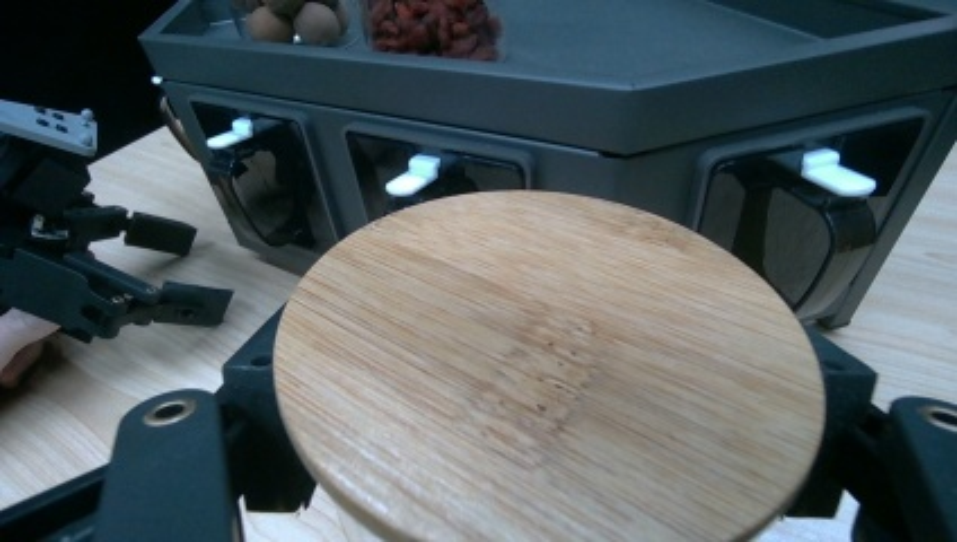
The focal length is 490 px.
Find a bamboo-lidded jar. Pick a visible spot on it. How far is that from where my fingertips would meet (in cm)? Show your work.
Where the fingertips would meet: pixel (516, 299), depth: about 11.2 cm
Bamboo-lidded jar: pixel (547, 366), depth: about 6.6 cm
Ahead = object depth - fingertip depth = 6.6 - 11.2 = -4.6 cm
Right of the fingertips: about 0.1 cm
Down from the fingertips: about 0.6 cm
Total distance = sqrt(ahead^2 + right^2 + down^2) = sqrt((-4.6)^2 + 0.1^2 + 0.6^2) = 4.6 cm
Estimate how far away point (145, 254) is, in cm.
36.3
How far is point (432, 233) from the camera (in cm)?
9.0
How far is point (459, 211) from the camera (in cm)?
9.5
